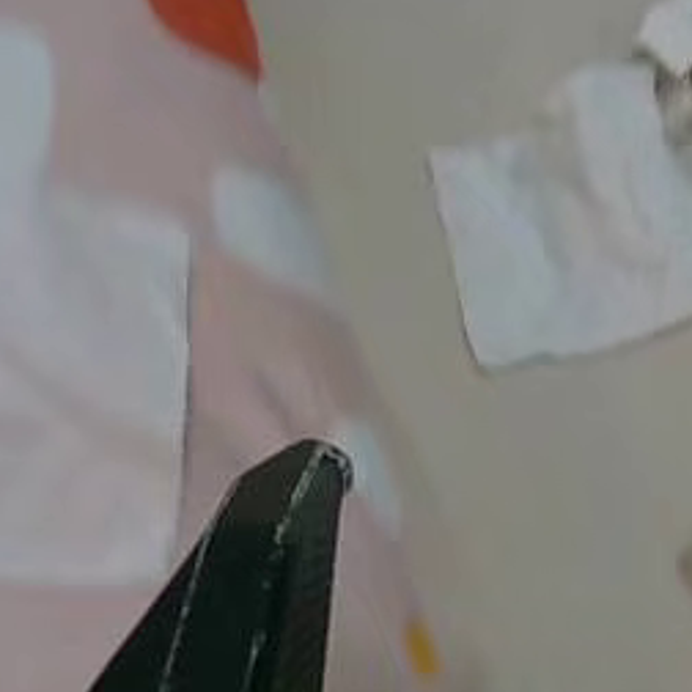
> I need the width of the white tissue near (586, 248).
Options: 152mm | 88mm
88mm
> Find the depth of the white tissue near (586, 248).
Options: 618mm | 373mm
373mm
